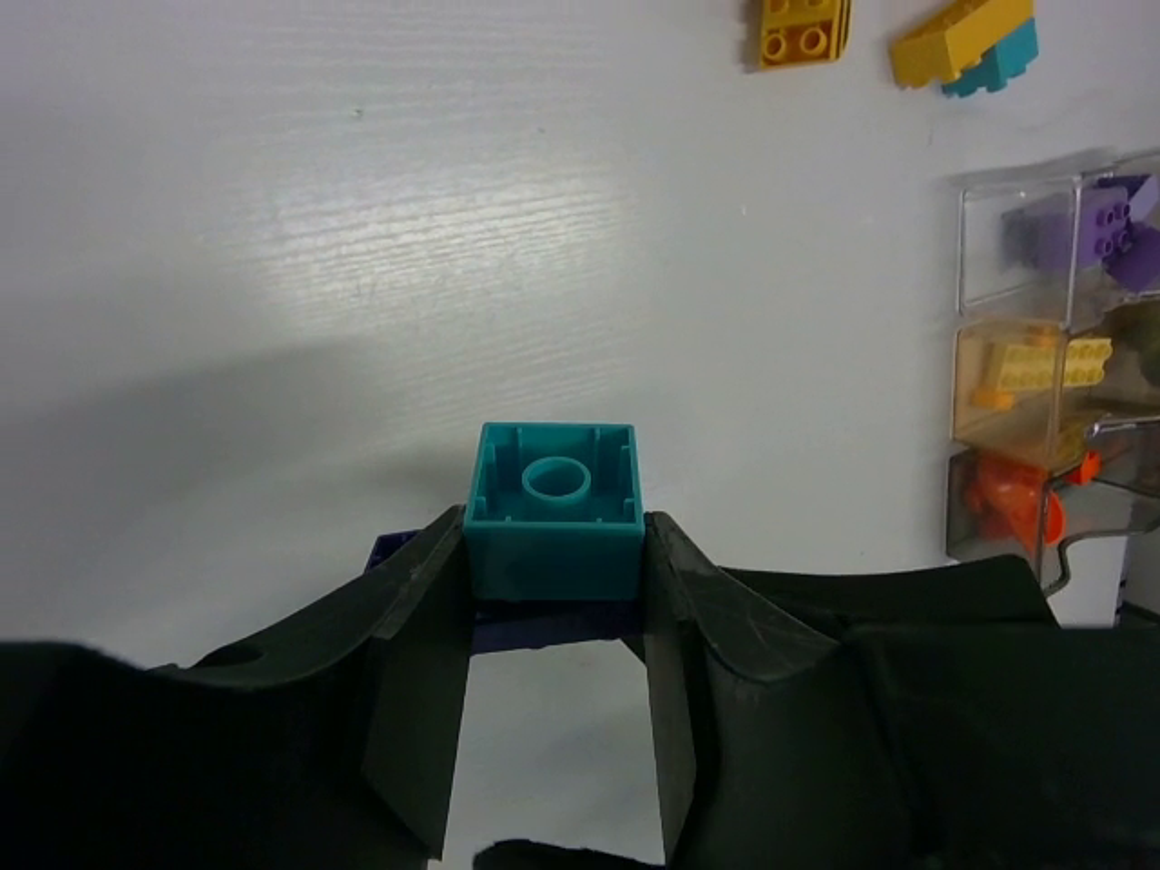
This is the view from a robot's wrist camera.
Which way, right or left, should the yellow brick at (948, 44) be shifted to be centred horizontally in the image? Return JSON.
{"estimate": "left"}
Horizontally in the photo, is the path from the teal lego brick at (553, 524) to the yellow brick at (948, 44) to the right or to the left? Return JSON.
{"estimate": "right"}
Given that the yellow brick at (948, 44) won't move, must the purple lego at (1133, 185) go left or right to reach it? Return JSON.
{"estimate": "left"}
